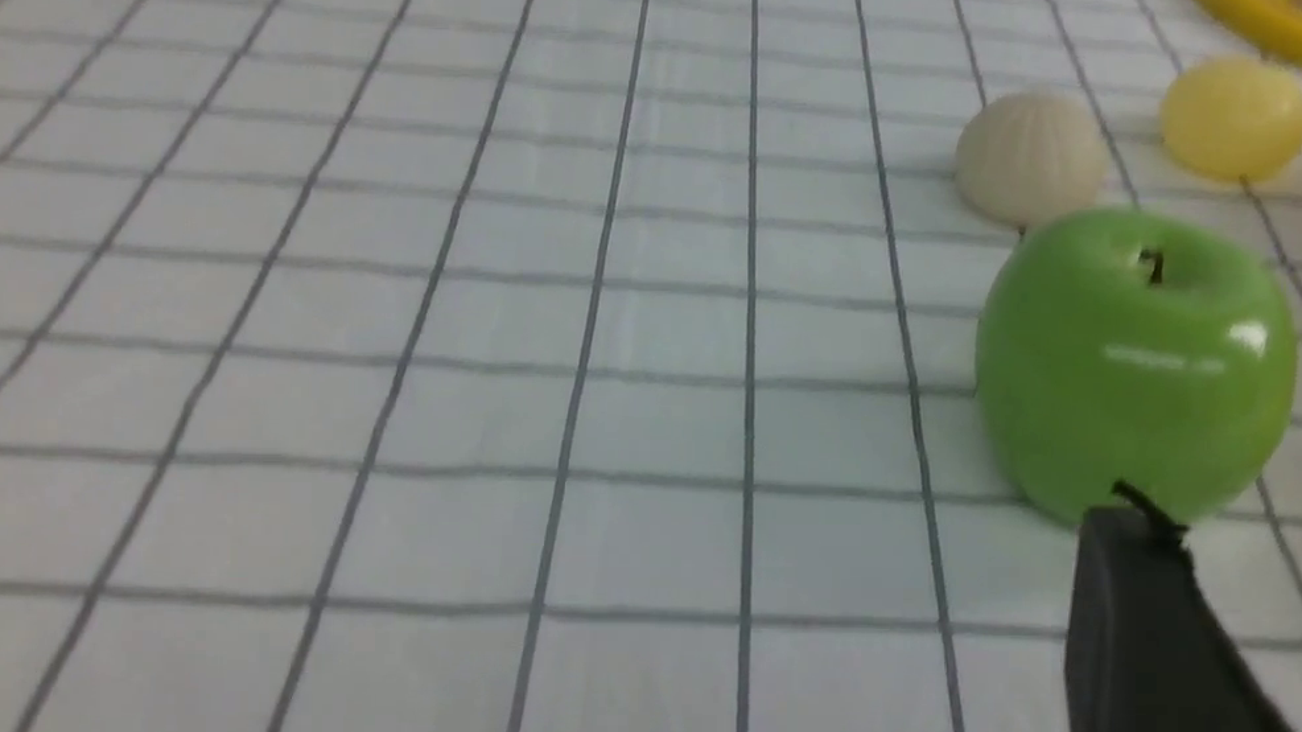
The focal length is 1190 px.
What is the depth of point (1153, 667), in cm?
8.9
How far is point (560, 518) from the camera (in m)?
0.300
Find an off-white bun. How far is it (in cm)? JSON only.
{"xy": [1029, 147], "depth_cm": 41.0}
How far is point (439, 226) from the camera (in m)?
0.386
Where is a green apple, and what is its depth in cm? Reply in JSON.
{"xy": [1134, 349], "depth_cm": 27.8}
